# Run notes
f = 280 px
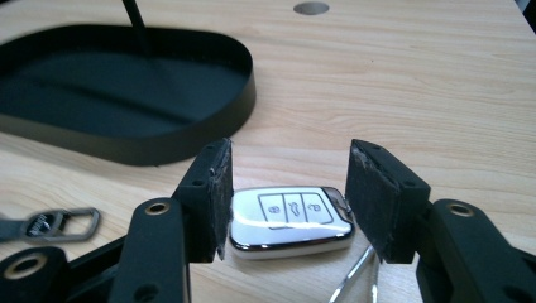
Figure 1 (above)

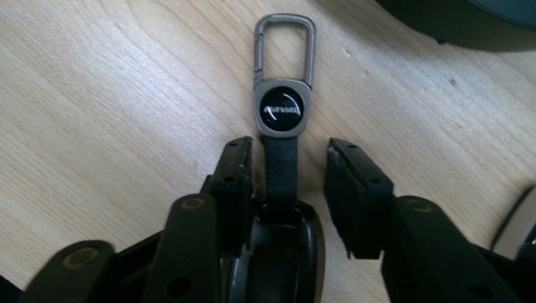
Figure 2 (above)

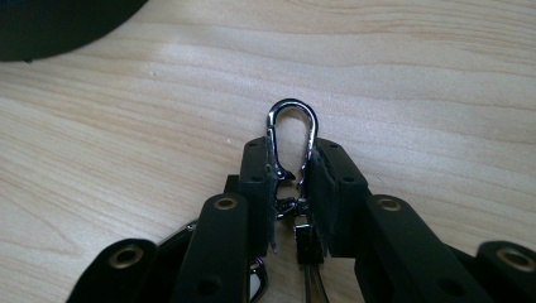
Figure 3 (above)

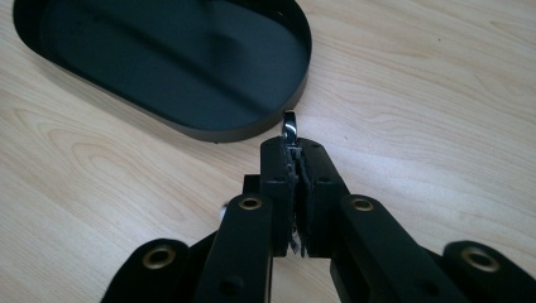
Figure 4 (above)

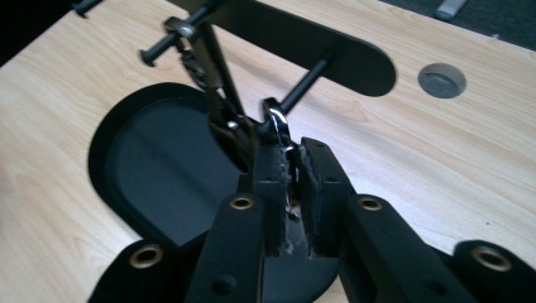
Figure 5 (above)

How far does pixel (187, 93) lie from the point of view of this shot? 13.1in
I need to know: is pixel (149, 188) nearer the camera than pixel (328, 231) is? no
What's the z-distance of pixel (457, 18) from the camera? 44.0in
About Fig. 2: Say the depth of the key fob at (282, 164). 3.5in
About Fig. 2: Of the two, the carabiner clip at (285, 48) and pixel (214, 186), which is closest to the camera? pixel (214, 186)
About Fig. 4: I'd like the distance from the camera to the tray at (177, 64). 10.3in
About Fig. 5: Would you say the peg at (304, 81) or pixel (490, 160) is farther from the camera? pixel (490, 160)
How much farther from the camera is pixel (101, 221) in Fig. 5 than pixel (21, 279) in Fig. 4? 3.2in
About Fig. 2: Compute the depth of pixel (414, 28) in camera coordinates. 3.8in
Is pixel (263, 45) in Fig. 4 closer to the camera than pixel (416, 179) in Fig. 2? no
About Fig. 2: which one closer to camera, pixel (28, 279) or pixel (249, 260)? pixel (249, 260)
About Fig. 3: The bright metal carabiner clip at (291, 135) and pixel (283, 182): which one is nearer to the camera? pixel (283, 182)
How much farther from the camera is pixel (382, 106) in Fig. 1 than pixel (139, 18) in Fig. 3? 3.8in
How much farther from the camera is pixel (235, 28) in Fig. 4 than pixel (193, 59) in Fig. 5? 5.1in
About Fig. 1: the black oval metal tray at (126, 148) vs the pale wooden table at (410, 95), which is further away the pale wooden table
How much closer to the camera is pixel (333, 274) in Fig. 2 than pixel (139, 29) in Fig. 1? 6.4in
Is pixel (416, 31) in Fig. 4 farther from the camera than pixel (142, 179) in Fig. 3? yes
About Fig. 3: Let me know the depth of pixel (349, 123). 4.6in
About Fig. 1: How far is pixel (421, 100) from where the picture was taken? 9.1in
